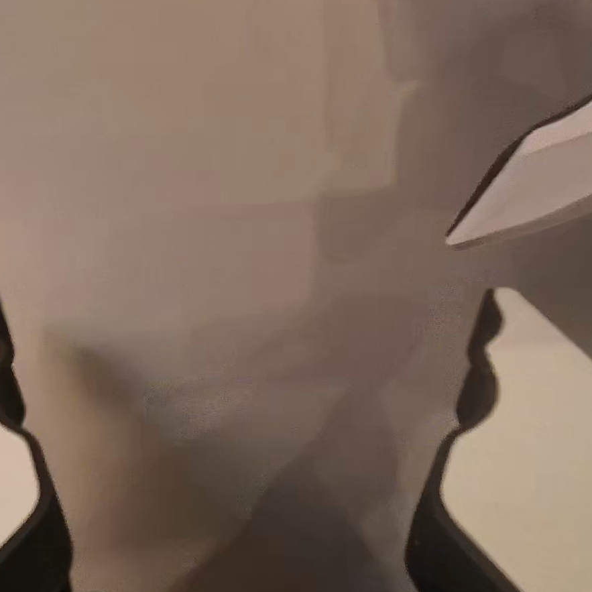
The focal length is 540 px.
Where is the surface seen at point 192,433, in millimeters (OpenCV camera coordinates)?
(-29, 38, 144)

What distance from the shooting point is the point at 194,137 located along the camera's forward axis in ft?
0.534

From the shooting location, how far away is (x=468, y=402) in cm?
10.3

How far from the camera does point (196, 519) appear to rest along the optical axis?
0.457 ft

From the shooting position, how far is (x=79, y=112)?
0.526 feet

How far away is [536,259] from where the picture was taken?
6.51 inches

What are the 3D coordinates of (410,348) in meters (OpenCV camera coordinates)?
(0.031, 0.016, 0.156)

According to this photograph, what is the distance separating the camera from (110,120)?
16.1 centimetres

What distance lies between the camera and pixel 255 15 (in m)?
0.173

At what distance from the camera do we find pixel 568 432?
0.279 ft

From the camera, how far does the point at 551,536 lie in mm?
69
